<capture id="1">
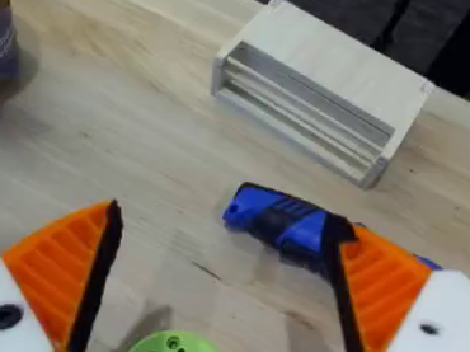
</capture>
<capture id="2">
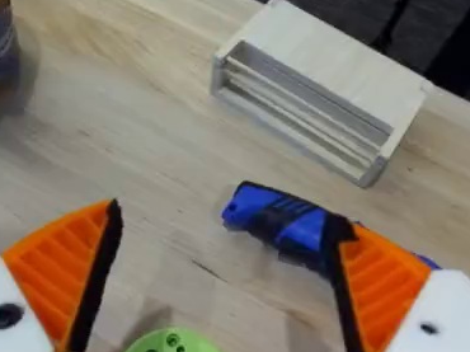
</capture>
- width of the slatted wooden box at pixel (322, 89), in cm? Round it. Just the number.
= 12
